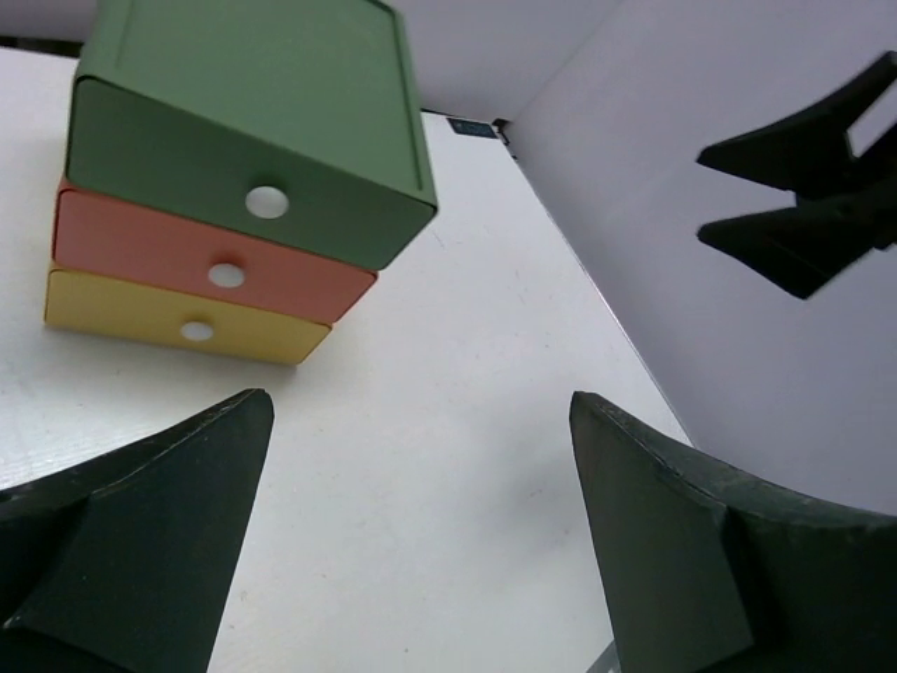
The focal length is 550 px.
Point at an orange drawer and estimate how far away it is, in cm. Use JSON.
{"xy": [107, 237], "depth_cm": 30.7}
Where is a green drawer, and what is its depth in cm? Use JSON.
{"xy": [206, 101], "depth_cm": 26.4}
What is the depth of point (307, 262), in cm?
35.1
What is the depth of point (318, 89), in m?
0.320
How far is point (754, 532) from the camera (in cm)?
6.2
